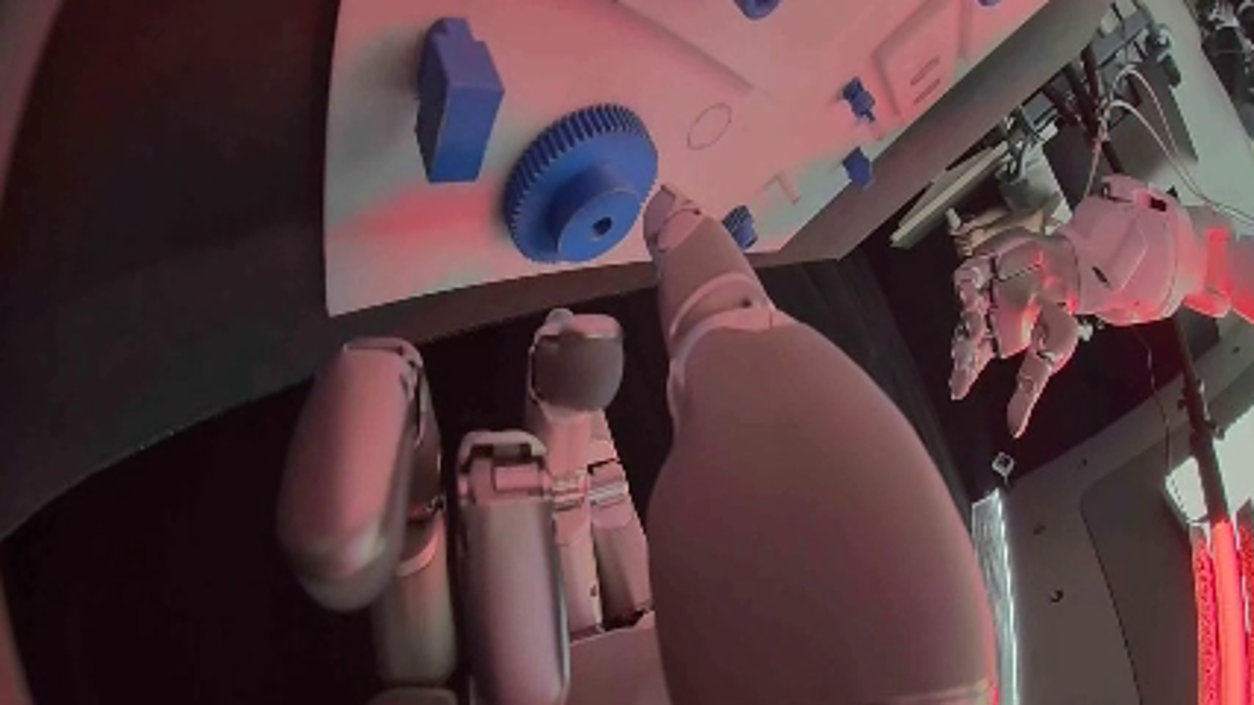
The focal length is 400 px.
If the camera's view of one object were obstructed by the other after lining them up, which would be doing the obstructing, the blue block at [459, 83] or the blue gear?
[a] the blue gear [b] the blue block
b
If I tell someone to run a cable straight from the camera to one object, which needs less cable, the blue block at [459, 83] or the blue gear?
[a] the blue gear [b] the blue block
b
